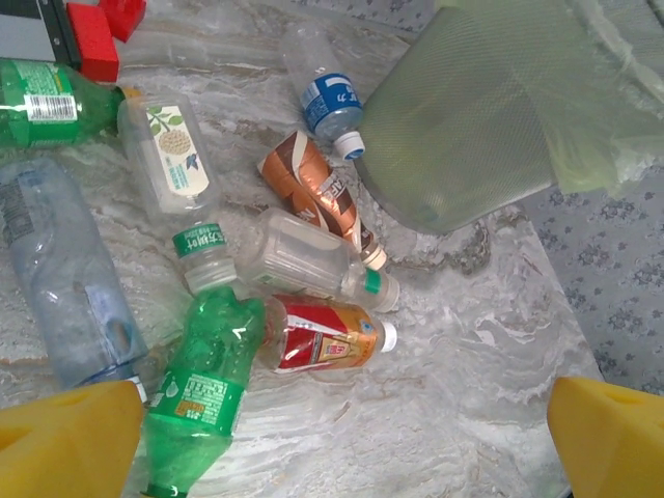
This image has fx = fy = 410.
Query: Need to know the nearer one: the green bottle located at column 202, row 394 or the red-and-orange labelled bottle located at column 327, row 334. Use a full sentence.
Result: Of the two, the green bottle located at column 202, row 394 and the red-and-orange labelled bottle located at column 327, row 334, the one nearest the camera is the green bottle.
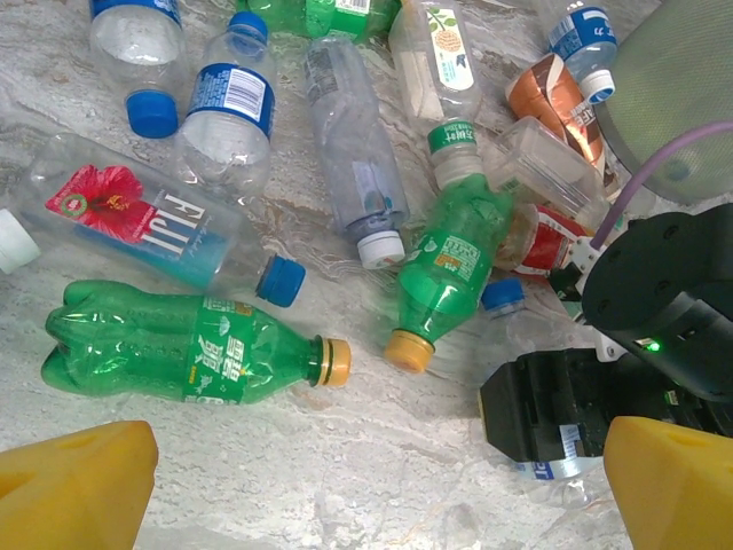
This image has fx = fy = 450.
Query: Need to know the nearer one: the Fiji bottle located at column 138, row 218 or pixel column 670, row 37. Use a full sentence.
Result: Of the two, the Fiji bottle located at column 138, row 218 and pixel column 670, row 37, the one nearest the camera is the Fiji bottle located at column 138, row 218.
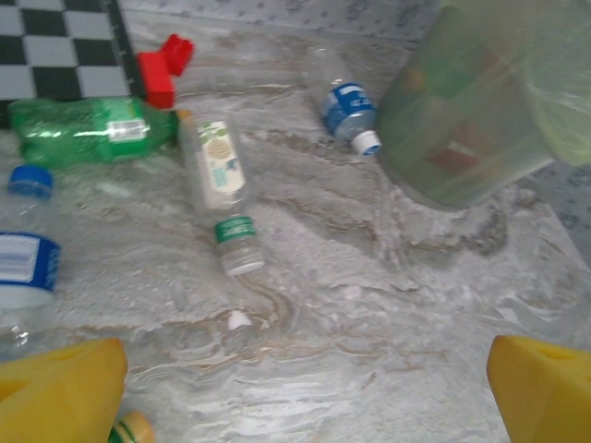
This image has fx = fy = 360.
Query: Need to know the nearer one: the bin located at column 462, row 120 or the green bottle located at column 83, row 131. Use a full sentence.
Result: Of the two, the bin located at column 462, row 120 and the green bottle located at column 83, row 131, the one nearest the camera is the green bottle.
